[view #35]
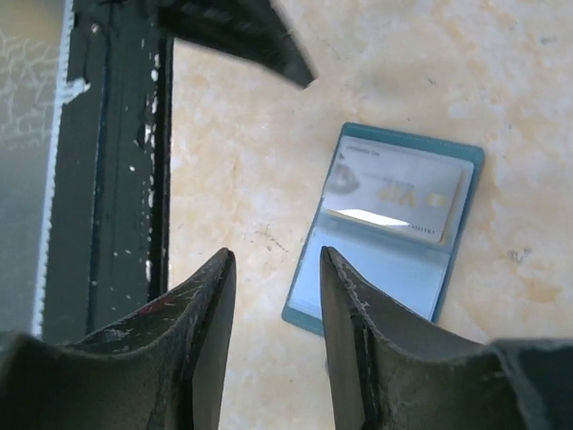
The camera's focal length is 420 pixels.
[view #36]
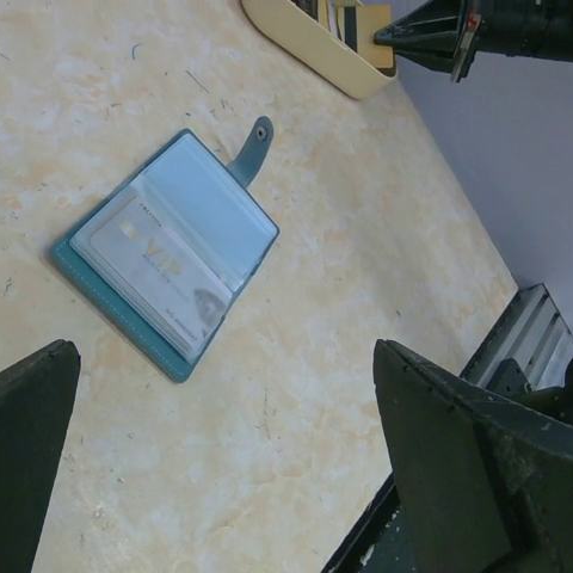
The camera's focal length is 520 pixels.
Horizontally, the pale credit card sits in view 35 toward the right.
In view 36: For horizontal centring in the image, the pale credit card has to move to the right.
